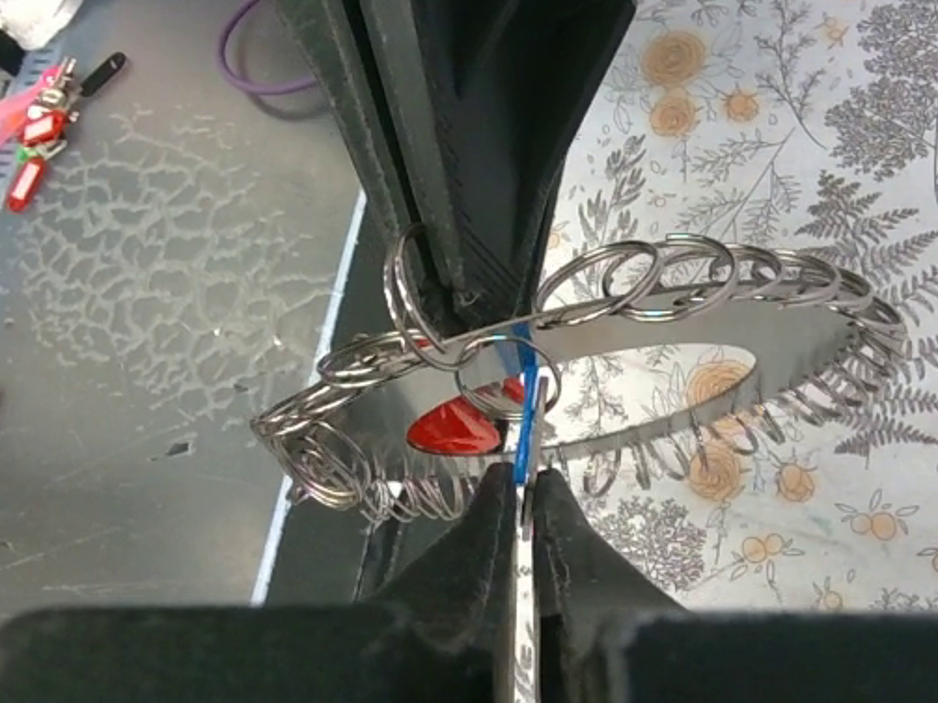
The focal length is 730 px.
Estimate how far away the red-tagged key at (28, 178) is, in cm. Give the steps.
Physical span ≈ 4.8 cm
Endpoints: (12, 211), (38, 158)
Span in the image = √((38 - 12)² + (211 - 158)²) = 59 px
Depth = focal length · physical span / span in the image = 730 · 4.8 / 59 = 59.4 cm
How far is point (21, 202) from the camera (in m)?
0.58
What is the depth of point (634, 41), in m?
0.46
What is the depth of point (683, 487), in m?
0.38
